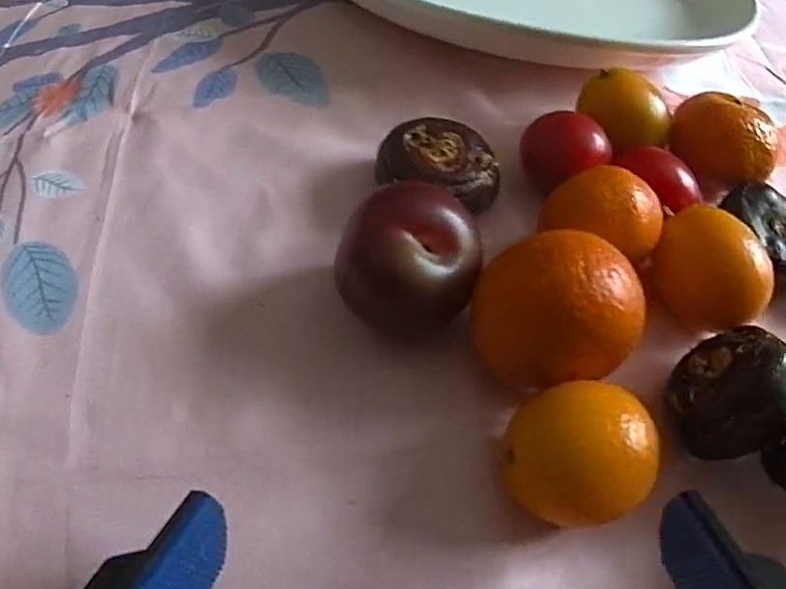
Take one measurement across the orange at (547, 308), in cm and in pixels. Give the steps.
Actual size ~ 4.3 cm
Endpoints: (471, 323), (642, 291)
Size in pixels = sqrt((642 - 471)**2 + (323 - 291)**2) = 174 px
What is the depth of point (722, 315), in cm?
16.2
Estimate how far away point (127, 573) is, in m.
0.081
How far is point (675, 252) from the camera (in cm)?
16.4
